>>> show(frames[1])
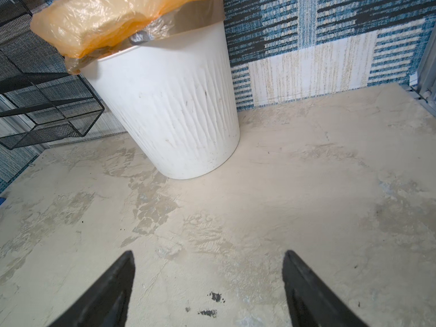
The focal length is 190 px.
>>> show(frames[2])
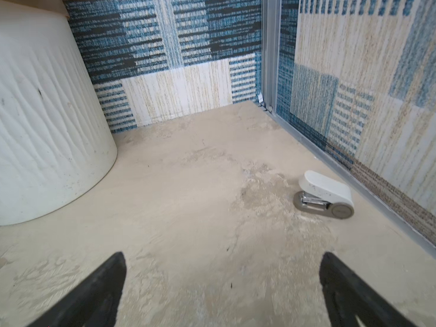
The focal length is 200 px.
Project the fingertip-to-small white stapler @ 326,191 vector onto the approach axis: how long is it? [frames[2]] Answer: 12.5 cm
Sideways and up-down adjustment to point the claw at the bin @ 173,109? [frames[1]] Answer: left: 5.0 cm and up: 1.4 cm
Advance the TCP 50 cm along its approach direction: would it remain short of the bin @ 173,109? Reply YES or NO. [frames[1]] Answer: NO
